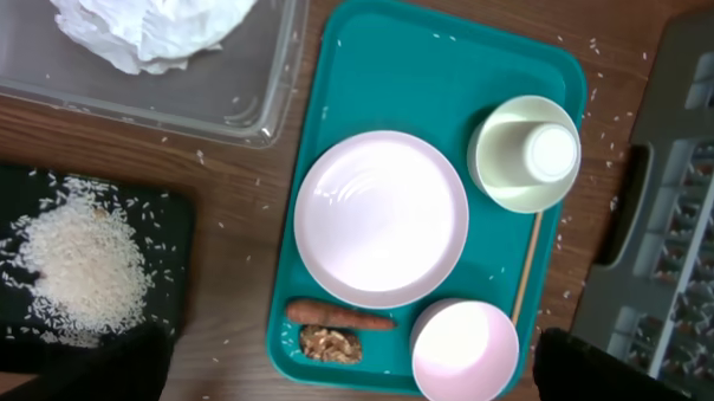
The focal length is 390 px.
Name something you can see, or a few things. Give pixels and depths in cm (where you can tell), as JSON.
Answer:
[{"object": "carrot-like stick", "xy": [338, 312], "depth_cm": 40.2}, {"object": "clear tub", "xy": [271, 76]}, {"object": "bowl", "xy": [494, 170], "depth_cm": 38.6}, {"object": "brown crumbly chunk", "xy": [330, 343], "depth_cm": 40.8}, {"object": "flat white plate", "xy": [382, 218], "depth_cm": 41.9}, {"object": "crumpled napkin", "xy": [153, 23], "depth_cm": 32.5}]

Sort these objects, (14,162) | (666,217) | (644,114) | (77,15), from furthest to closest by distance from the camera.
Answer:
(644,114) → (666,217) → (14,162) → (77,15)

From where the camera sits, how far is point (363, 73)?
406mm

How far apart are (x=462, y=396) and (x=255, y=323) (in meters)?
0.24

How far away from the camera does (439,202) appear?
42.7cm

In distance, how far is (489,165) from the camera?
38.6cm

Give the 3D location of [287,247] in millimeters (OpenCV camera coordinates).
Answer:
(-73, 50, 402)

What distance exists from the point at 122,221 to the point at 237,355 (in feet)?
0.59

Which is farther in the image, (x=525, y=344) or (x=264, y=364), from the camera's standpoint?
(x=525, y=344)

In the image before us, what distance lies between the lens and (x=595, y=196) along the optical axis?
47.0cm

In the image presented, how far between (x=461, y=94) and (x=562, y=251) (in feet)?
0.75

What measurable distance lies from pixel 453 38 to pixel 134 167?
35.8cm

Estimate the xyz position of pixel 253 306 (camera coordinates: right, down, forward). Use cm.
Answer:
(-11.1, 11.4, 40.7)

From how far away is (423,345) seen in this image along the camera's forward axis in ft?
1.43

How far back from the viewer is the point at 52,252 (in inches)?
14.20

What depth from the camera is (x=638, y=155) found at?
46.4 centimetres

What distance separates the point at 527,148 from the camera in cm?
34.9

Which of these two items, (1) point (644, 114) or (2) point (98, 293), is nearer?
(2) point (98, 293)
